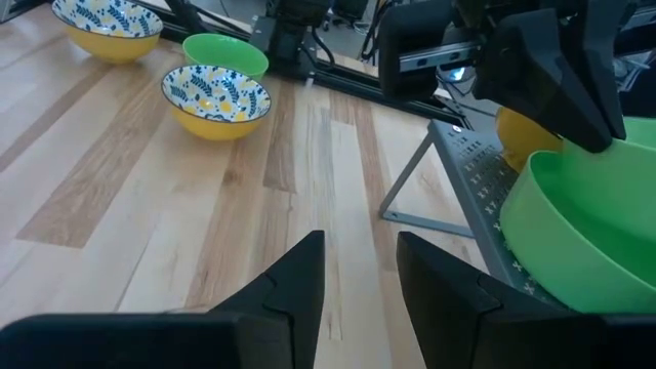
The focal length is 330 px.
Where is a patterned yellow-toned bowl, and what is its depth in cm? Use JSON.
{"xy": [219, 100], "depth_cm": 43.4}
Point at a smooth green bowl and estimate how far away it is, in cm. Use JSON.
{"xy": [588, 261], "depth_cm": 16.0}
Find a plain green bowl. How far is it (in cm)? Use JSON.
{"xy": [609, 177], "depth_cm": 16.8}
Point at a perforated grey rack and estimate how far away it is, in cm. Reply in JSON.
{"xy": [482, 175], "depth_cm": 28.1}
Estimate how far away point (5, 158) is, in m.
0.296
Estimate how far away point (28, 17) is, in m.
0.457
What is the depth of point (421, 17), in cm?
18.0
